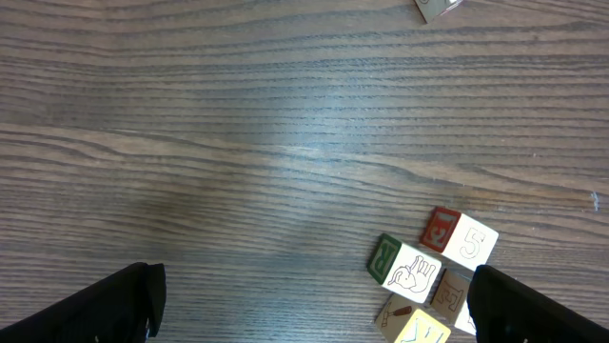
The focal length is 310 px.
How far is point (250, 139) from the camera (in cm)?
20.4
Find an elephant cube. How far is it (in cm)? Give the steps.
Pixel: (402, 268)
Opposite edges: (373, 254), (432, 284)
Apparent size = sqrt((432 - 373)^2 + (284 - 254)^2) = 66 px
Physical size ≈ 4.1 cm
Distance = focal length * physical size / apparent size = 310 * 4.1 / 66 = 19.3 cm
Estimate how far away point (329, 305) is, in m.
0.215
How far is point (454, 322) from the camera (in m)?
0.198
